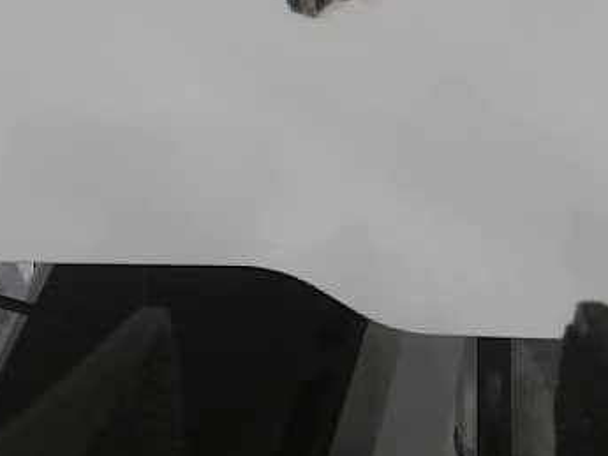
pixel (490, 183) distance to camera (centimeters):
27.8
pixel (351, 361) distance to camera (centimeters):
71.3
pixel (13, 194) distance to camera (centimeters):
31.8
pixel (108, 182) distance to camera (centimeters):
30.8
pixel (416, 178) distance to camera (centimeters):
28.3
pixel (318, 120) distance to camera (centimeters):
28.3
